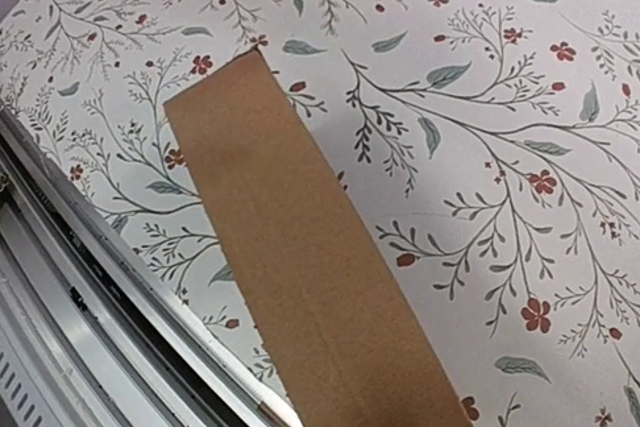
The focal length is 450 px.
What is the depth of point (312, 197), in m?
0.163
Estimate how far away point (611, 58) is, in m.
0.214
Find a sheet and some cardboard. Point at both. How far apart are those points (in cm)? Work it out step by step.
Sheet: at (480, 73), depth ~ 24.4 cm
Cardboard: at (374, 401), depth ~ 13.6 cm
Gap in the image plane ~ 18.3 cm
Depth gap = 24.4 - 13.6 = 10.8 cm
Distance = sqrt(gap in the image plane**2 + depth gap**2) = sqrt(18.3**2 + 10.8**2) = 21.2 cm
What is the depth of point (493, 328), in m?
0.208
